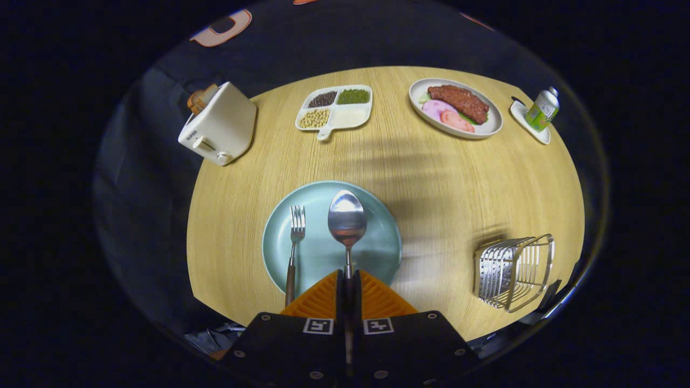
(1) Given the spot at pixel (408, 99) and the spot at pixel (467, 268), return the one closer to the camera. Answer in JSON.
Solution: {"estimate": "spot at pixel (467, 268)"}
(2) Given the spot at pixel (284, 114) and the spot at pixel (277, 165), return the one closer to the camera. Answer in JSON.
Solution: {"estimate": "spot at pixel (277, 165)"}
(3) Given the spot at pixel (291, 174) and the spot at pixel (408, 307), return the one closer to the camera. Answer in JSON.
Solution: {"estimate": "spot at pixel (408, 307)"}
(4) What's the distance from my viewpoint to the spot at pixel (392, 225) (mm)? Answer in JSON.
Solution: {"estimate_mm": 228}
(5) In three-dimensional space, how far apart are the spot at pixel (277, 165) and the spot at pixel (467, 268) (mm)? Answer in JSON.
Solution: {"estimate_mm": 406}
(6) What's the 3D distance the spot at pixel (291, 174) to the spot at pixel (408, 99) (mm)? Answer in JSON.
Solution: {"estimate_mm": 316}
